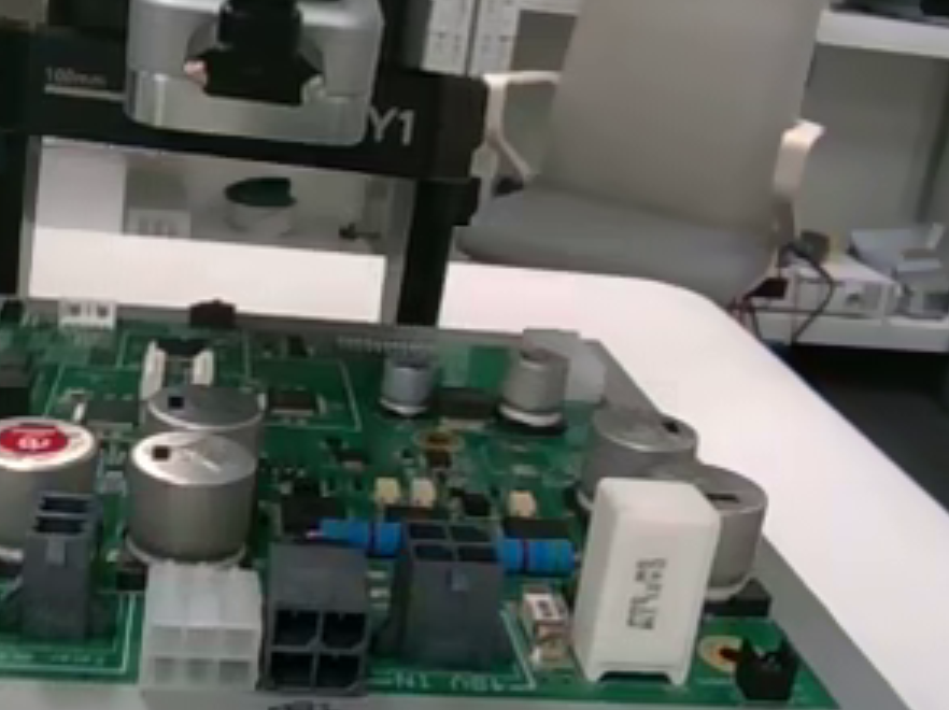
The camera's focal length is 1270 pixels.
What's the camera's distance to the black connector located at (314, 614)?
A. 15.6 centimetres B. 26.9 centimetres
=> A. 15.6 centimetres
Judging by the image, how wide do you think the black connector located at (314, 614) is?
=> 1.3 centimetres
